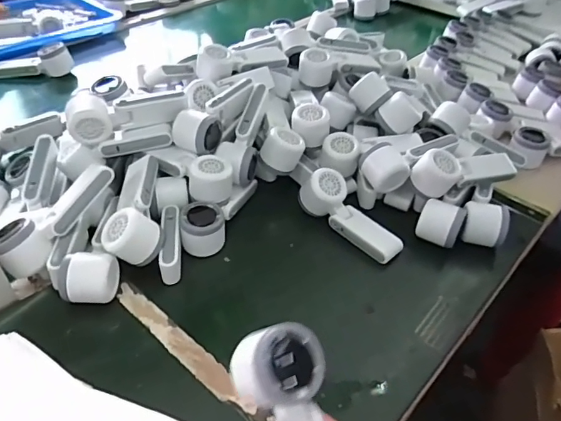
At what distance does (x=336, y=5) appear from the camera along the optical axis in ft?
4.43

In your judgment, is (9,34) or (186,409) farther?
(9,34)

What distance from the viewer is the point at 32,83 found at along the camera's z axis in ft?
3.45

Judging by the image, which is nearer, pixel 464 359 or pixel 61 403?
pixel 61 403

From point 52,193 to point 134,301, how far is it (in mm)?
222

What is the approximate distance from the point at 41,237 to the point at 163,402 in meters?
0.25

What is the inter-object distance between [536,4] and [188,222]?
3.722 feet

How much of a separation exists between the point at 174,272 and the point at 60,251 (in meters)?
0.14

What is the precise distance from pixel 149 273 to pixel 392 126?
0.43m

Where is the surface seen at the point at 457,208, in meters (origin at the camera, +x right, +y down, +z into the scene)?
(0.245, -0.002, 0.651)

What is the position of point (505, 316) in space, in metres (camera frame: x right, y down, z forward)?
(0.586, 0.276, 1.222)

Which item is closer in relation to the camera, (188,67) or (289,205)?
(289,205)

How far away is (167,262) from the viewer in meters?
0.57

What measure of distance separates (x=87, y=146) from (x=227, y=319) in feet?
1.04

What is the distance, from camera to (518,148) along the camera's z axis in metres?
0.79

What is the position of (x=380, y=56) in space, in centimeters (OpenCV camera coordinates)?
(21.1, -32.5, 99.2)

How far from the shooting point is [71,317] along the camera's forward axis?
547mm

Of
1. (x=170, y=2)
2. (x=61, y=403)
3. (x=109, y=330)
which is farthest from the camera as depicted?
(x=170, y=2)

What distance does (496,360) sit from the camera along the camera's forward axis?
1313 millimetres

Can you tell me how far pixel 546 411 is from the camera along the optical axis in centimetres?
68.7

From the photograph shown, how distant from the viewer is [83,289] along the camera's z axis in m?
0.53

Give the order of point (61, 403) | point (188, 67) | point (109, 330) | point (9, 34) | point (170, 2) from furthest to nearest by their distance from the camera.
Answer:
point (170, 2), point (9, 34), point (188, 67), point (109, 330), point (61, 403)

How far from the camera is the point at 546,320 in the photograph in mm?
1156
